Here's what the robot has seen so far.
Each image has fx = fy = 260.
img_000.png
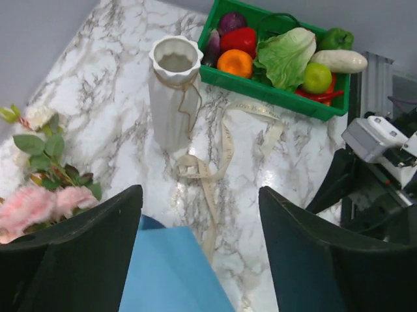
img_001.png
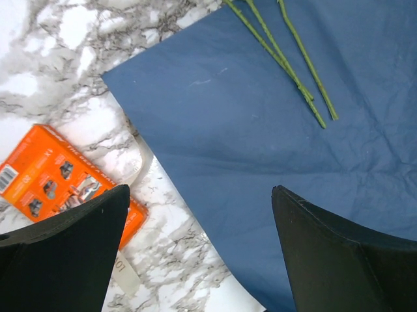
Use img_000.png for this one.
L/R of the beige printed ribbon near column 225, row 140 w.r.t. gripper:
right
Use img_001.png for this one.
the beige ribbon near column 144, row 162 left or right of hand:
left
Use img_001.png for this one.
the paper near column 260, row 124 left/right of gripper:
right
